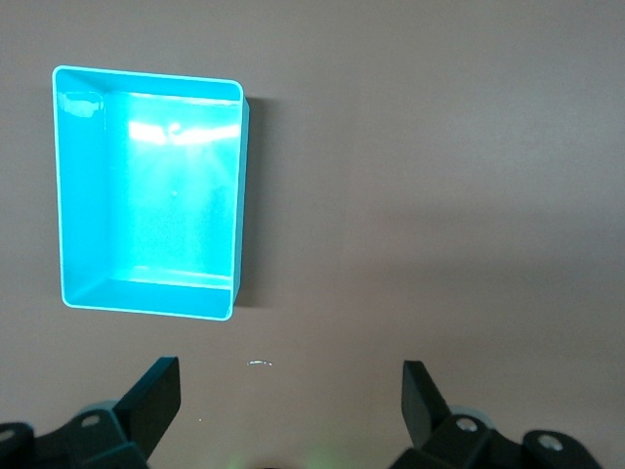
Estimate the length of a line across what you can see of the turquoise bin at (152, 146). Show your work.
Actual size: about 31.9 cm
Edges: (139, 312), (151, 73)
Apparent size = sqrt((151 - 139)^2 + (312 - 73)^2) = 239 px
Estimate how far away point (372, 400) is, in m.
0.663
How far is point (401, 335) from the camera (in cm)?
64.1
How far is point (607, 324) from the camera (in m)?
0.638
